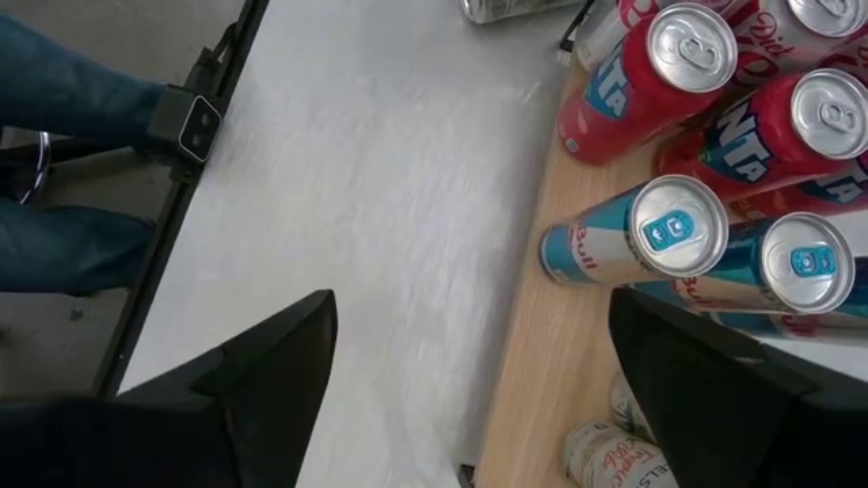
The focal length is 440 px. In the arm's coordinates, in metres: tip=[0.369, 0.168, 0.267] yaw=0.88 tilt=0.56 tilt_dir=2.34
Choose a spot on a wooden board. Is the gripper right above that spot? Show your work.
Wooden board: at (559, 366)
Spot straight below the gripper: (420, 330)
Error right in the image ≈ 0.103 m
Error up in the image ≈ -0.028 m
Image right, in the arm's axes = (cos(yaw), sin(yaw)) = (cos(0.88), sin(0.88)) = (0.637, 0.771)
Image up, in the arm's axes = (-sin(yaw), cos(yaw)) = (-0.771, 0.637)
Move = error right × image right + error up × image up = 0.103 × (0.637, 0.771) + (-0.028) × (-0.771, 0.637) = (0.087, 0.062) m
Goal = tip + move = (0.369, 0.168) + (0.087, 0.062) = (0.456, 0.230) m
Distance to move = √(0.087² + 0.062²) = 0.107 m
Lined up (within 0.02 m)? 0.107 ≥ 0.02, so no
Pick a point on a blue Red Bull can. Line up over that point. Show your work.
Blue Red Bull can: at (646, 237)
Spot straight below the gripper: (420, 330)
Error right in the image ≈ 0.101 m
Error up in the image ≈ 0.042 m
Image right, in the arm's axes = (cos(yaw), sin(yaw)) = (cos(0.88), sin(0.88)) = (0.637, 0.771)
Image up, in the arm's axes = (-sin(yaw), cos(yaw)) = (-0.771, 0.637)
Move = error right × image right + error up × image up = 0.101 × (0.637, 0.771) + 0.042 × (-0.771, 0.637) = (0.032, 0.105) m
Goal = tip + move = (0.369, 0.168) + (0.032, 0.105) = (0.401, 0.273) m
Distance to move = √(0.032² + 0.105²) = 0.110 m
Lined up before moving (within 0.02 m)? 0.110 ≥ 0.02, so no
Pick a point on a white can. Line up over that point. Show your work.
White can: at (610, 460)
Spot straight below the gripper: (420, 330)
Error right in the image ≈ 0.113 m
Error up in the image ≈ -0.078 m
Image right, in the arm's axes = (cos(yaw), sin(yaw)) = (cos(0.88), sin(0.88)) = (0.637, 0.771)
Image up, in the arm's axes = (-sin(yaw), cos(yaw)) = (-0.771, 0.637)
Move = error right × image right + error up × image up = 0.113 × (0.637, 0.771) + (-0.078) × (-0.771, 0.637) = (0.132, 0.037) m
Goal = tip + move = (0.369, 0.168) + (0.132, 0.037) = (0.501, 0.205) m
Distance to move = √(0.132² + 0.037²) = 0.137 m
Lined up before moving (within 0.02 m)? 0.137 ≥ 0.02, so no
